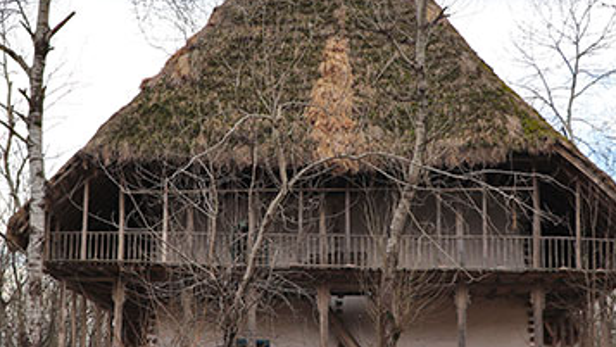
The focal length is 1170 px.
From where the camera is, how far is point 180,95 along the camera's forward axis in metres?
22.5

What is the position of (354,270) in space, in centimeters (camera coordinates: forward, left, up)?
(2142, -84, -176)

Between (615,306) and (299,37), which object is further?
(615,306)

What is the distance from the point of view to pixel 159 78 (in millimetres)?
22884

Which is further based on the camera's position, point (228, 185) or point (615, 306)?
point (615, 306)

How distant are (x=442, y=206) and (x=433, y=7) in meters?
4.54

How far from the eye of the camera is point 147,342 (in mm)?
22765

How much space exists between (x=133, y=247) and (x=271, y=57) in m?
4.53

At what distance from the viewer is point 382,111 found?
2248 centimetres

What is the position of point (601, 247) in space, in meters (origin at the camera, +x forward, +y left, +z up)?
(22.96, -5.65, -1.43)

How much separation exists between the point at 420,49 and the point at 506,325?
24.7 feet

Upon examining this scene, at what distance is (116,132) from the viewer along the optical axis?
857 inches

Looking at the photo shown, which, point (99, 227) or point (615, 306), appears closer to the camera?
point (99, 227)

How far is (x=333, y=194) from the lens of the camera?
2300 cm

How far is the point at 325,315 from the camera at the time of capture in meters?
21.5

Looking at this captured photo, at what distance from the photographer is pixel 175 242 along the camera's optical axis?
69.6ft

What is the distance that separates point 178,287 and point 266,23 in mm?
5956

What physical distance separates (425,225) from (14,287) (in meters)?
17.4

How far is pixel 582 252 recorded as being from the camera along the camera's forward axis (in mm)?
22591

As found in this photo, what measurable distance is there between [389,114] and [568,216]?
4357 millimetres

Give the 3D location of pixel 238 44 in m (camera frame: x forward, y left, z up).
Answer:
(23.57, 1.40, 2.61)
